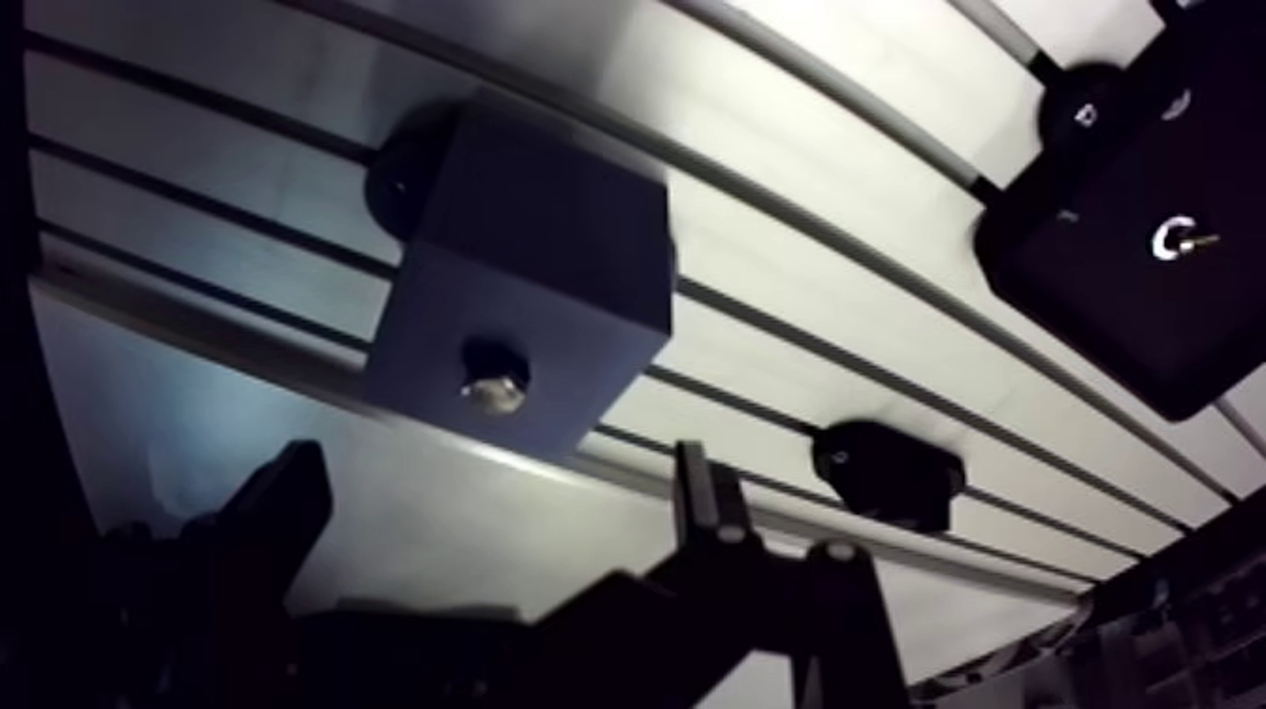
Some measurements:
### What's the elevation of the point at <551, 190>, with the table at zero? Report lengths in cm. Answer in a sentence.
Its height is 3.0 cm.

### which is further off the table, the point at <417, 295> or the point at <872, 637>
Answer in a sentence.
It's the point at <872, 637>.

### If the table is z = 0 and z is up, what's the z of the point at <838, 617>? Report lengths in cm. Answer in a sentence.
Its height is 16.7 cm.

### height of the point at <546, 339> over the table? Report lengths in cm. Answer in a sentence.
Its height is 7.0 cm.

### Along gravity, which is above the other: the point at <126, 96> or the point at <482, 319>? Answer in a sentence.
It's the point at <482, 319>.

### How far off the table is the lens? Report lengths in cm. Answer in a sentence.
It's 20.5 cm up.

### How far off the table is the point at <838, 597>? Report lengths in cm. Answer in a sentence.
Its height is 16.3 cm.

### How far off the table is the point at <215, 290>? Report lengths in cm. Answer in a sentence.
Its height is 0.0 cm.

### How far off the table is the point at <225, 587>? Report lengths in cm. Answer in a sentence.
Its height is 17.0 cm.

